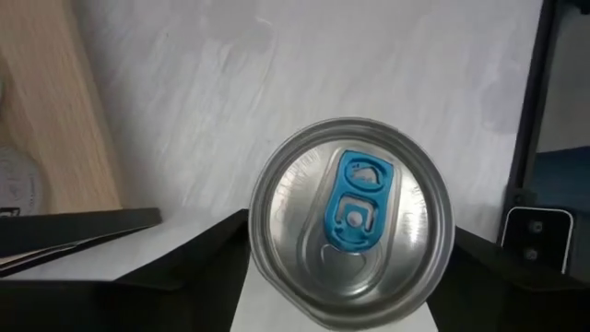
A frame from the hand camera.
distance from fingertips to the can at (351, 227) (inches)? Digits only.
1.4

